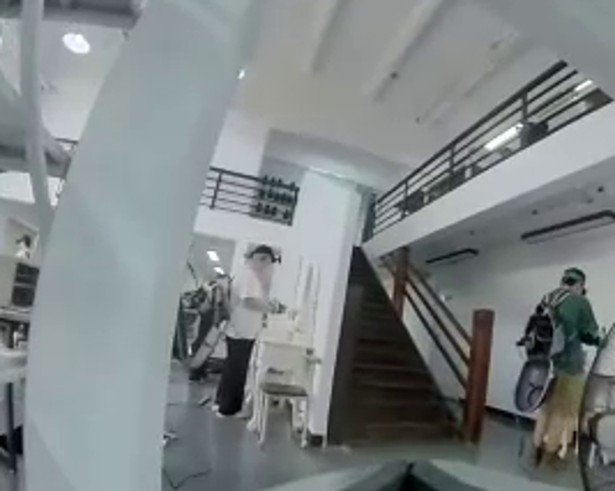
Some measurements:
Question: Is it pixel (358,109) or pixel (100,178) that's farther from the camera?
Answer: Pixel (358,109)

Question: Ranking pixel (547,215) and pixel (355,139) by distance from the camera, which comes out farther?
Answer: Pixel (355,139)

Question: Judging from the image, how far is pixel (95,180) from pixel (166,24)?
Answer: 1.2 feet

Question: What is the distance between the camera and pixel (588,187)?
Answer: 8.7 feet

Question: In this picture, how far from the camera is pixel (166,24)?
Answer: 2.3 feet

